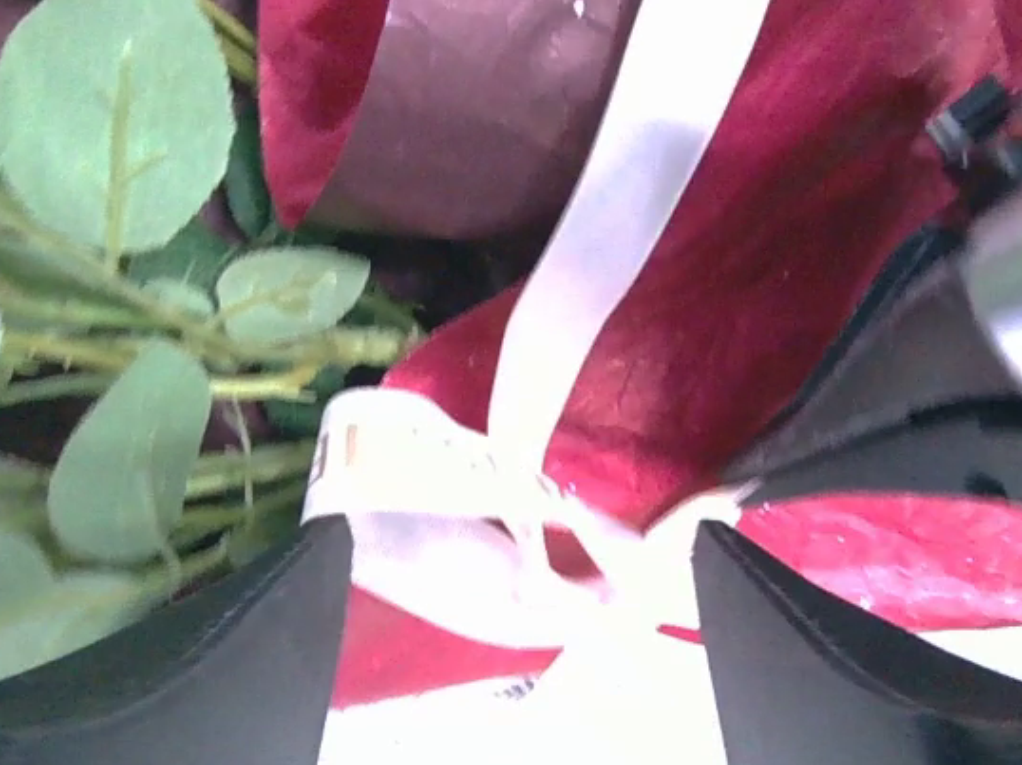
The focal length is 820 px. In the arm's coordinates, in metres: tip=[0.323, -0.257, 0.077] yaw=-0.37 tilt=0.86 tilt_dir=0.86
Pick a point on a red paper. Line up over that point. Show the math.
Red paper: at (878, 59)
Where the gripper would land: (484, 511)
Gap right in the image ≈ 0.068 m
Gap up in the image ≈ 0.090 m
Image right, in the arm's axes = (cos(yaw), sin(yaw)) = (cos(-0.37), sin(-0.37)) = (0.932, -0.362)
Image up, in the arm's axes = (-sin(yaw), cos(yaw)) = (0.362, 0.932)
Move = gap right × image right + gap up × image up = 0.068 × (0.932, -0.362) + 0.090 × (0.362, 0.932) = (0.096, 0.059) m
Target = tip + move = (0.323, -0.257) + (0.096, 0.059) = (0.419, -0.198) m
Length of the move = √(0.096² + 0.059²) = 0.113 m
Lined up before the move (within 0.02 m)? 0.113 ≥ 0.02, so no
